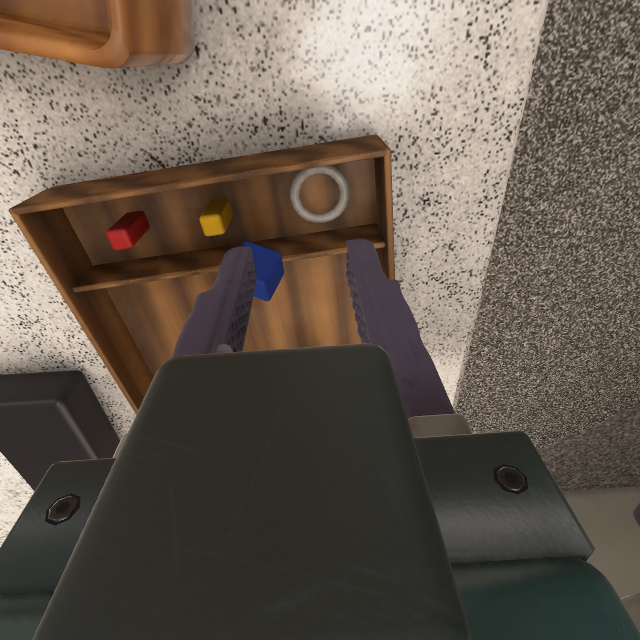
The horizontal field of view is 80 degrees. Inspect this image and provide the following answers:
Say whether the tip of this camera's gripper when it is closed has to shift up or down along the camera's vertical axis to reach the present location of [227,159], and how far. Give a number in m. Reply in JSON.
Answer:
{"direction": "up", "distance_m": 0.096}

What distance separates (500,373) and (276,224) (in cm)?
155.4

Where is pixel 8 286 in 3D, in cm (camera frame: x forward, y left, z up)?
(35.1, 28.7, 3.1)

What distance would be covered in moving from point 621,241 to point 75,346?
1.574 metres

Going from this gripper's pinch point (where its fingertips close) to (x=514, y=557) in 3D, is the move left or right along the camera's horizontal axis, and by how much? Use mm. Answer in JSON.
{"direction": "right", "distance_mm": 33}

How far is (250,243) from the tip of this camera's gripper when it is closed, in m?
0.102

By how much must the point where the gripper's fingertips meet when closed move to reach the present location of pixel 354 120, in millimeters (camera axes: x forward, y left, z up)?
(116, -34, 122)

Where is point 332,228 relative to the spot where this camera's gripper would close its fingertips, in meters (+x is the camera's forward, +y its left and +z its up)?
(0.157, -0.019, 0.052)

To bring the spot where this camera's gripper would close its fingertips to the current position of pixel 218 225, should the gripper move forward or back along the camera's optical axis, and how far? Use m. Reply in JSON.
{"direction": "forward", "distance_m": 0.109}

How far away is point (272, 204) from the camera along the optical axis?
310mm

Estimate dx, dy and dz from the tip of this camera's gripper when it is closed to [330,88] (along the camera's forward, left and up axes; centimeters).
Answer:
(10.4, -1.6, 13.8)

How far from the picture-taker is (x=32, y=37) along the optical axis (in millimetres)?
154

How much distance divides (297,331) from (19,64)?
28.7cm

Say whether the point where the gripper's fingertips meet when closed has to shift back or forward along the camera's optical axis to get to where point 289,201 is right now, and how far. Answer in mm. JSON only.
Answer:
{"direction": "forward", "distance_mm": 143}

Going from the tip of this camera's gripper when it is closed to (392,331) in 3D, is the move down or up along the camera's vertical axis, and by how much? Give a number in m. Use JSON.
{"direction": "down", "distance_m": 0.029}

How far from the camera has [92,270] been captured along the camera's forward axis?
12.79 inches

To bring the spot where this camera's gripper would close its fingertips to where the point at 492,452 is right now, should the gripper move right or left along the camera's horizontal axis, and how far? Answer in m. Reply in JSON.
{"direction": "right", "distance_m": 0.036}

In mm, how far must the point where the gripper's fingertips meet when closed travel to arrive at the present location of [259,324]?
220

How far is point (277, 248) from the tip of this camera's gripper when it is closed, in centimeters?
14.7

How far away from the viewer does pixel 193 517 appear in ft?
0.107
